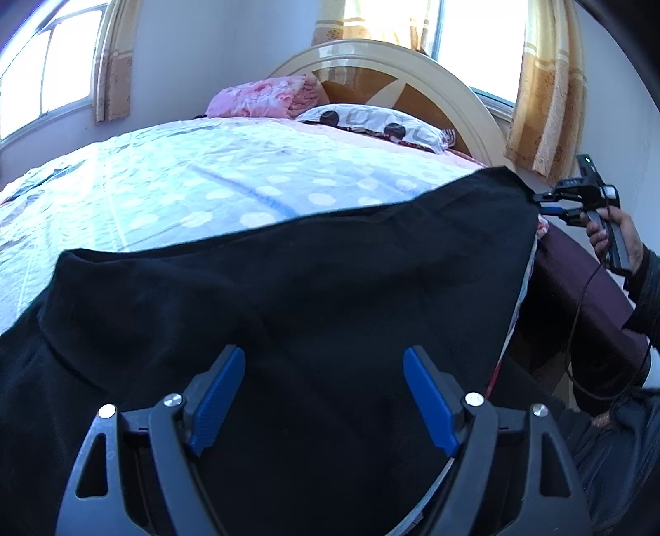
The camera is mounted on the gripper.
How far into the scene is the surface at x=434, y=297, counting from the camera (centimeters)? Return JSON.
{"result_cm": 17.0}
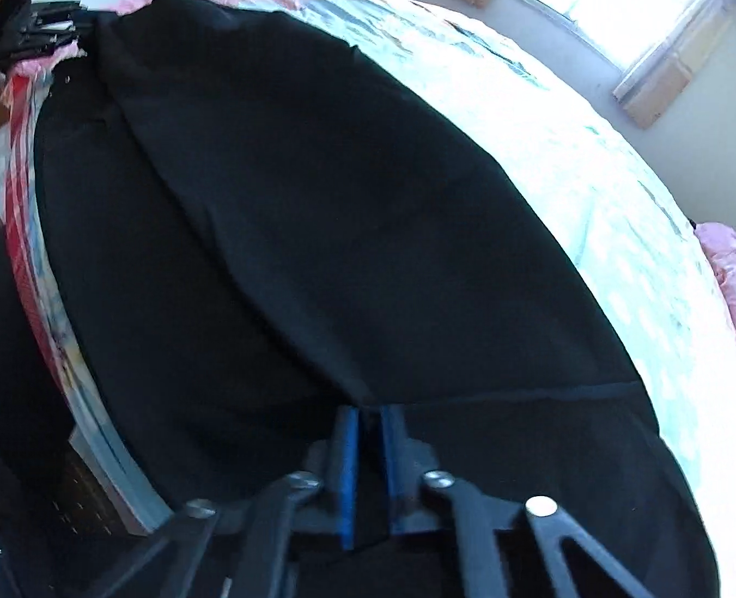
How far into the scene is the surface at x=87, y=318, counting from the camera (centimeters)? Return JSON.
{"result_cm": 10.4}
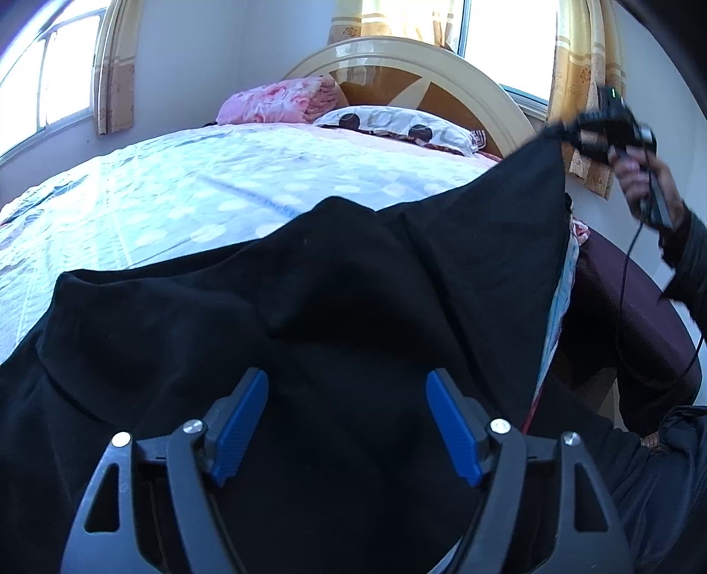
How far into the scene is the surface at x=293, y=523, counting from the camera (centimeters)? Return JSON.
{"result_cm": 7.4}
